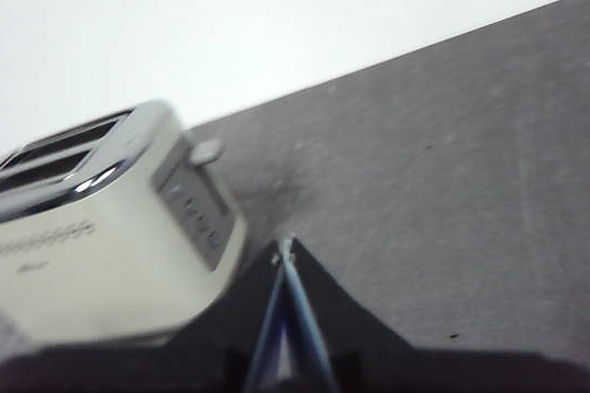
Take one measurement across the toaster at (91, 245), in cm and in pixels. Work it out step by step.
Physical span ≈ 20.6 cm
Opposite edges: (53, 135), (124, 336)
Span in the image = sqrt((124 - 53)^2 + (336 - 135)^2) = 213 px
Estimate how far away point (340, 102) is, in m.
0.727
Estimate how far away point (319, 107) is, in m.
0.743
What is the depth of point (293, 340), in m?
0.109
